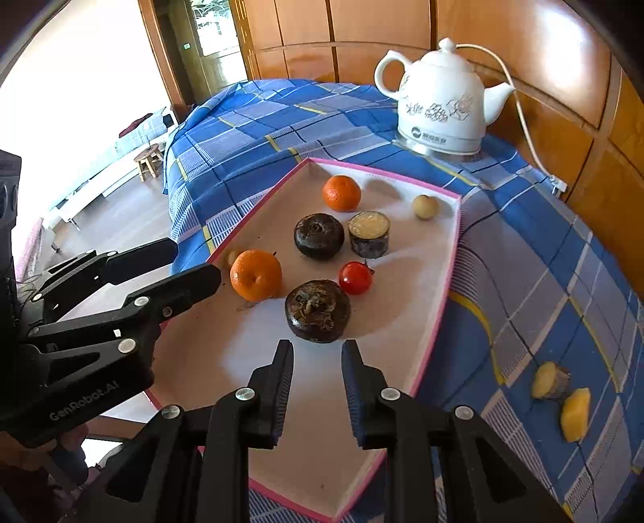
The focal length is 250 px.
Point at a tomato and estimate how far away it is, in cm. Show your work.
Pixel: (355, 278)
Opposite edges: (343, 265), (367, 290)
Apparent size = sqrt((367 - 343)**2 + (290 - 265)**2) = 35 px
True size ~ 2.7 cm
Distance from the camera = focal length * true size / apparent size = 250 * 2.7 / 35 = 19.3 cm
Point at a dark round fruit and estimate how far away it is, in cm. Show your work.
Pixel: (318, 310)
Opposite edges: (285, 311), (350, 311)
Apparent size = 350 - 285 = 65 px
True size ~ 4.6 cm
Distance from the camera = focal length * true size / apparent size = 250 * 4.6 / 65 = 17.7 cm
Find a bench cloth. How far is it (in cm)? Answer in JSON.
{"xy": [523, 250], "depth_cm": 20.7}
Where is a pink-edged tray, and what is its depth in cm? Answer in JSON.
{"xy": [451, 258], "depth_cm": 17.7}
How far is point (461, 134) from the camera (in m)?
0.265
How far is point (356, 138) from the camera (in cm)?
35.4
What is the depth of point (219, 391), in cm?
16.7
